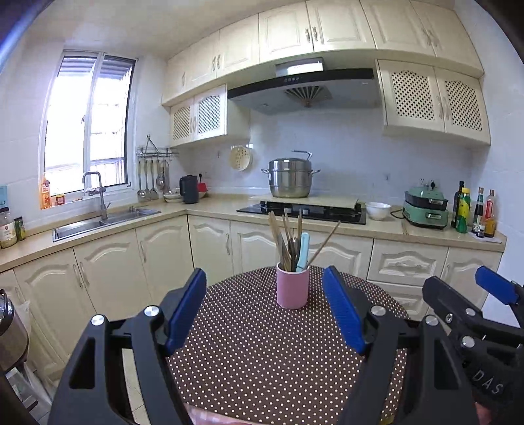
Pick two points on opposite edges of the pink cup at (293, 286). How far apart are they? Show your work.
True size ≈ 7.9 cm
Opposite edges: (276, 285), (308, 287)
Size in pixels = √((308 − 276)² + (287 − 285)²) = 32 px
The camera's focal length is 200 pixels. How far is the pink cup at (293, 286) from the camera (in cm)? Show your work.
Distance = focal length × true size / size in pixels = 200 × 7.9 / 32 = 49.4 cm
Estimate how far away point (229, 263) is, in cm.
131.5
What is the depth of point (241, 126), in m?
1.563
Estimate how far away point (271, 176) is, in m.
1.260
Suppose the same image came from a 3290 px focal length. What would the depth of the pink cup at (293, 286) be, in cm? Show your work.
Distance = focal length × true size / size in pixels = 3290 × 7.9 / 32 = 812.2 cm
